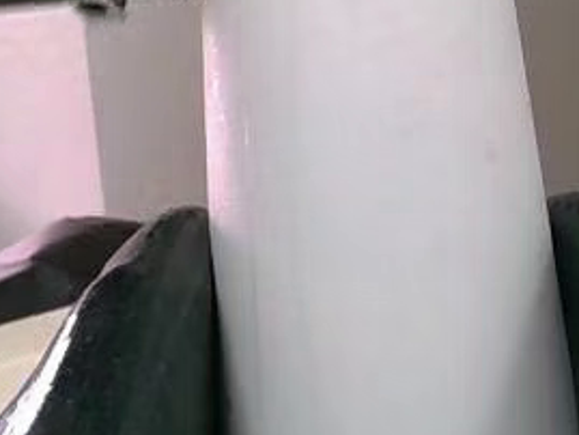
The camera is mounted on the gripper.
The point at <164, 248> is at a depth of 3.3 inches.
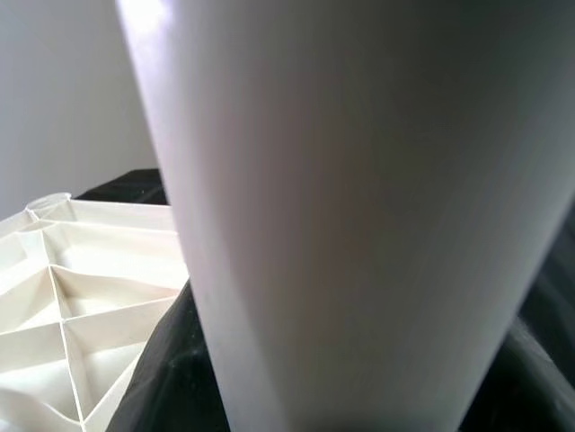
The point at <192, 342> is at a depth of 2.5 inches.
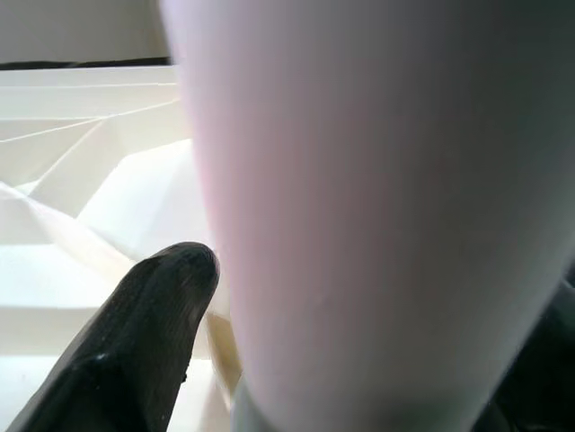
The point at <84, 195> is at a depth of 9.0 inches.
